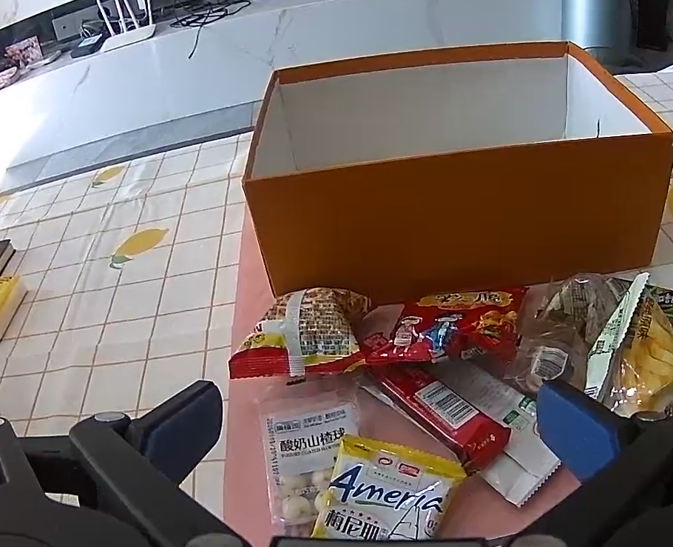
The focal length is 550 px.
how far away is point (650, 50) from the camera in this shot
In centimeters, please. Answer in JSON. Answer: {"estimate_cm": 173.9}
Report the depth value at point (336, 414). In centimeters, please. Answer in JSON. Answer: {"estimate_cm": 32.0}
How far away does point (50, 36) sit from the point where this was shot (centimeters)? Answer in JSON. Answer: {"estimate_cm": 180.5}
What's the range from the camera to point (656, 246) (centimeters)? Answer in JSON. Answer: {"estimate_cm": 40.0}
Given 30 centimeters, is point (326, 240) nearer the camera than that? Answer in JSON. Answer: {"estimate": false}
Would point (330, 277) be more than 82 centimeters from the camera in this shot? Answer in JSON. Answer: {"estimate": false}
